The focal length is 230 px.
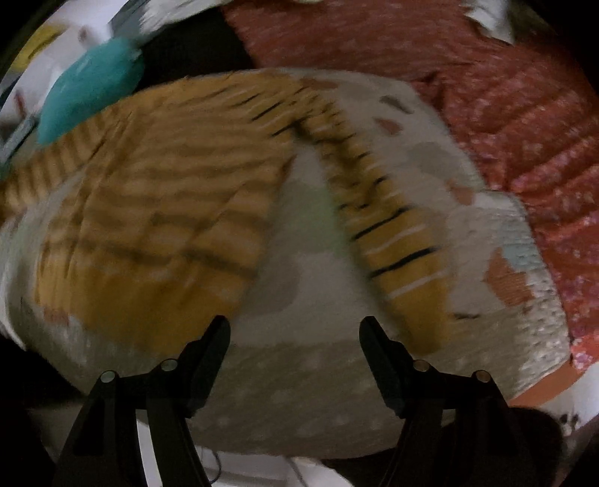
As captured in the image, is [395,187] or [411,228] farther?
[395,187]

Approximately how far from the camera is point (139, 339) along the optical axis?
147mm

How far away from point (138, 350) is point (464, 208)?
399 mm

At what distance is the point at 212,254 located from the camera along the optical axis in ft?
0.544

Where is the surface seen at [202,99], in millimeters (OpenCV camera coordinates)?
(-168, -285, 319)

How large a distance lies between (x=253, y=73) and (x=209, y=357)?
2.038 ft

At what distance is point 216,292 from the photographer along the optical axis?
161 millimetres

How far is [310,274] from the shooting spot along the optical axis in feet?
0.619

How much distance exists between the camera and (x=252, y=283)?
0.182m

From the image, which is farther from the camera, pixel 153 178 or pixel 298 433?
pixel 153 178

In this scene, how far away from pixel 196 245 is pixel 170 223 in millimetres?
49

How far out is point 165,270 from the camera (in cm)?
16.2

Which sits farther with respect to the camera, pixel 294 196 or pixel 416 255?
pixel 294 196

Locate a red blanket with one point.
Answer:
(505,112)

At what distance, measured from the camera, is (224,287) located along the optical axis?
0.537 ft

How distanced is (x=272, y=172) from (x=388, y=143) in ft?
0.689

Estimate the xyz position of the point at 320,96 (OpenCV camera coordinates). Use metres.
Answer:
(0.048, -0.311, 0.363)

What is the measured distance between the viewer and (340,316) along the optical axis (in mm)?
172
